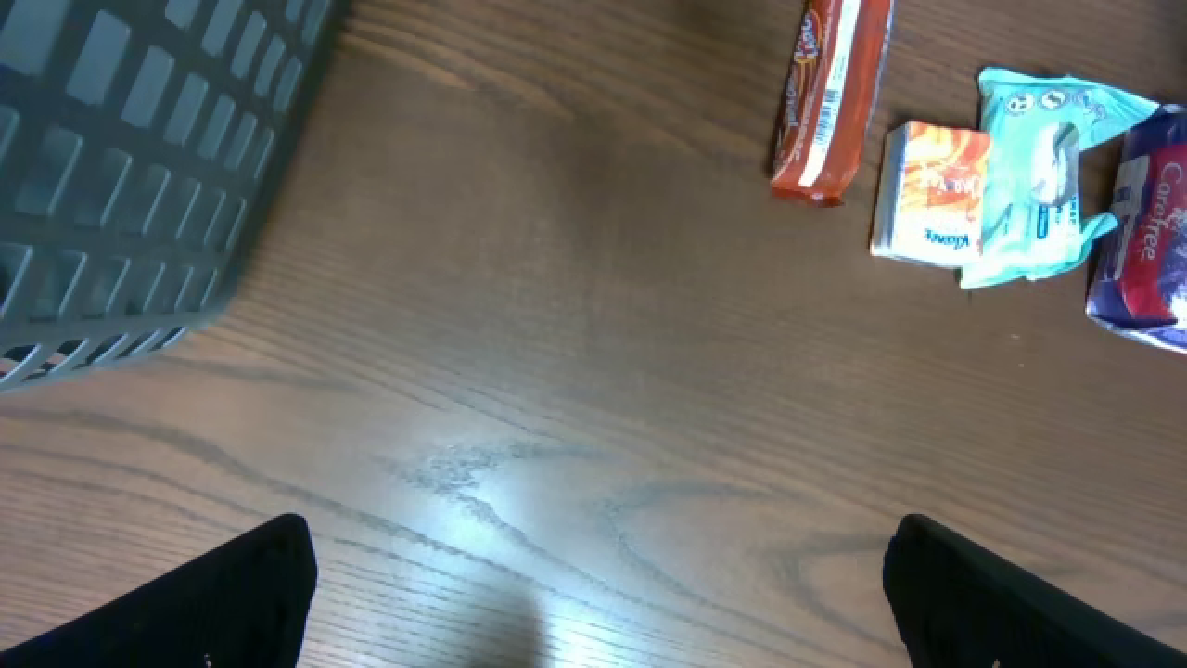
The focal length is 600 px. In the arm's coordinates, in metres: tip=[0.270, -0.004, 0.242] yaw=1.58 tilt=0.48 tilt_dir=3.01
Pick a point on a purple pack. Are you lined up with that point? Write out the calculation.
Purple pack: at (1139, 286)
Spot straight below the gripper: (564, 401)
Error right in the picture ≈ 0.311 m
Error up in the picture ≈ 0.068 m
Picture right, in the arm's axes = (cos(yaw), sin(yaw)) = (cos(1.58), sin(1.58)) = (-0.009, 1.000)
Picture up, in the arm's axes = (-sin(yaw), cos(yaw)) = (-1.000, -0.009)
Move = error right · picture right + error up · picture up = 0.311 · (-0.009, 1.000) + 0.068 · (-1.000, -0.009) = (-0.071, 0.310) m
New position = tip + move = (0.270, -0.004) + (-0.071, 0.310) = (0.199, 0.306) m
Length of the move = √((-0.071)² + 0.310²) = 0.318 m
Lined up (within 0.02 m)? 0.318 ≥ 0.02, so no
